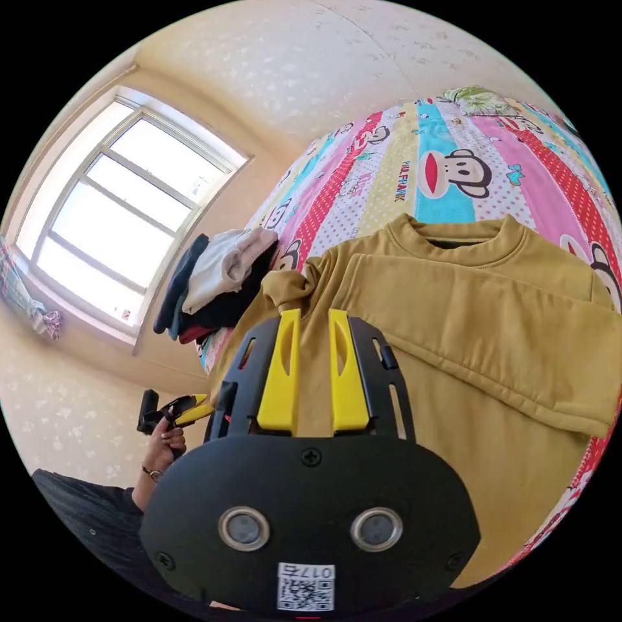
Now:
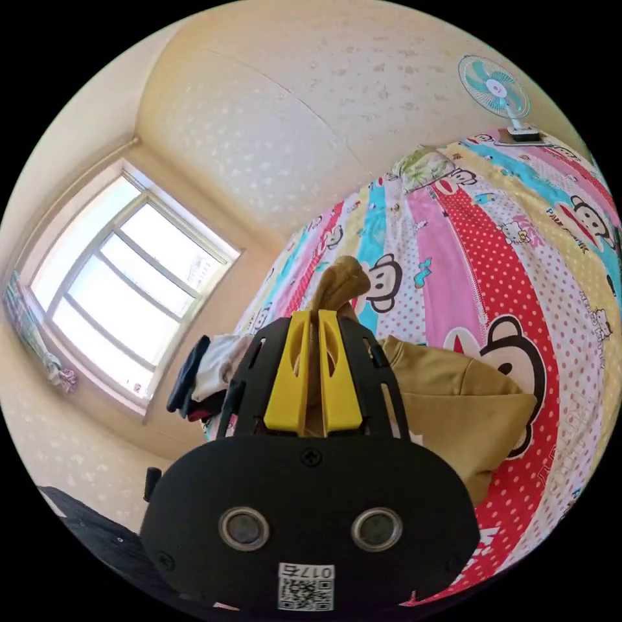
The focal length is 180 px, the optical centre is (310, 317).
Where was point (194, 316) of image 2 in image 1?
[190, 228]
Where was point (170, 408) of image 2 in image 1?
[158, 328]
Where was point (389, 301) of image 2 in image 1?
[481, 189]
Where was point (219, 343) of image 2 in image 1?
[222, 240]
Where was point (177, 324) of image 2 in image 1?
[170, 239]
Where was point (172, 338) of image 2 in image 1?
[164, 255]
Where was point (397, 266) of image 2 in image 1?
[481, 161]
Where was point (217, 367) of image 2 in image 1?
[218, 262]
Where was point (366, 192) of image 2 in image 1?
[412, 106]
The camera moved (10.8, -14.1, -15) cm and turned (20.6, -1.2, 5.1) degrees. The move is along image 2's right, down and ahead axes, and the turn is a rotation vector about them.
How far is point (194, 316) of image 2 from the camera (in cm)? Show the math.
In image 1: (190, 228)
Lens distortion: too large to triangulate
Depth by eye ~ 142.9 cm
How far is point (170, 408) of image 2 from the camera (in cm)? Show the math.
In image 1: (158, 328)
Lens distortion: too large to triangulate
Depth by eye ~ 63.5 cm
